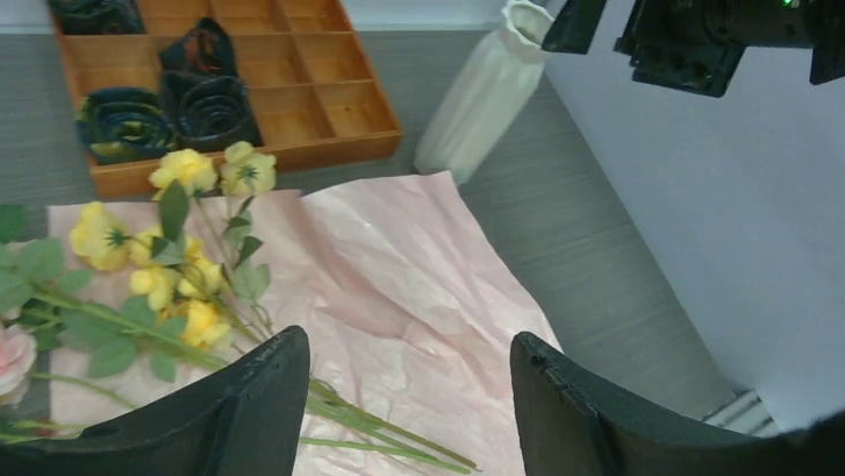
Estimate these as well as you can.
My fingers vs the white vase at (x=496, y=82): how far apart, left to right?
right 8.6 centimeters

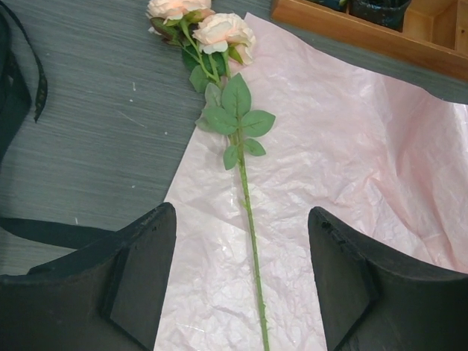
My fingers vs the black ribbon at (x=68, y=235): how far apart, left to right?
left 18.6 centimeters

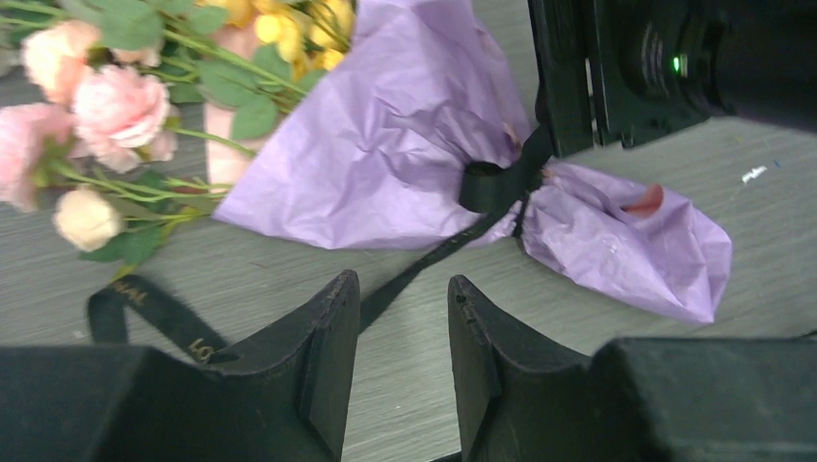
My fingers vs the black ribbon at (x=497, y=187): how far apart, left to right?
right 5.6 centimeters

